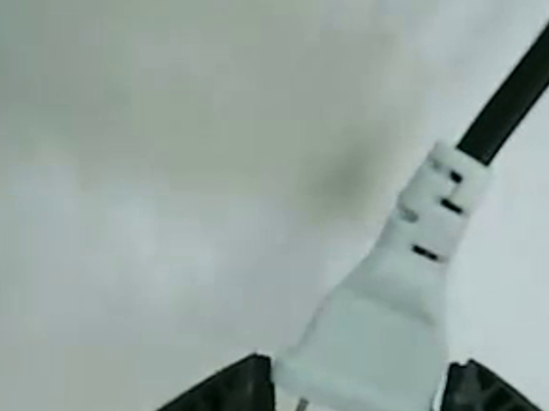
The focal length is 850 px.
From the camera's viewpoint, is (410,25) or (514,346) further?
(514,346)

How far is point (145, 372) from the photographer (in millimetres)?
170

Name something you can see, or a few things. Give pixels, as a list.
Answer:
- white two-prong plug (367, 344)

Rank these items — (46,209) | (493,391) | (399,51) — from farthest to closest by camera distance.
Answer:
(46,209) > (399,51) > (493,391)

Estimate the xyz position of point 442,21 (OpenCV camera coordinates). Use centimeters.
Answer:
(2.6, -2.8, 13.2)

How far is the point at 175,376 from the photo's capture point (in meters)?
0.169

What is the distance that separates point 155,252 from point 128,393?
0.113ft

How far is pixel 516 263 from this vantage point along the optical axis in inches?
5.79

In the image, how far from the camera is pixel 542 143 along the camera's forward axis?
138mm

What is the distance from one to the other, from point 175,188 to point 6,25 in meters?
0.037

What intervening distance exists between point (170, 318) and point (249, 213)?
1.12 inches

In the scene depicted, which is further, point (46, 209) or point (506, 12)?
point (46, 209)

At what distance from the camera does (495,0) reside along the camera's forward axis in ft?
0.426

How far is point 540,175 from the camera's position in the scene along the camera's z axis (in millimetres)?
140

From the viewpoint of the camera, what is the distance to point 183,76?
142 mm

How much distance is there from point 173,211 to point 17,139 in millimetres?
29

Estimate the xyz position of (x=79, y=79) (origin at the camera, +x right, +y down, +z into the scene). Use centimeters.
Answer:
(-3.2, -2.0, 14.5)

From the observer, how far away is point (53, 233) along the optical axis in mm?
159
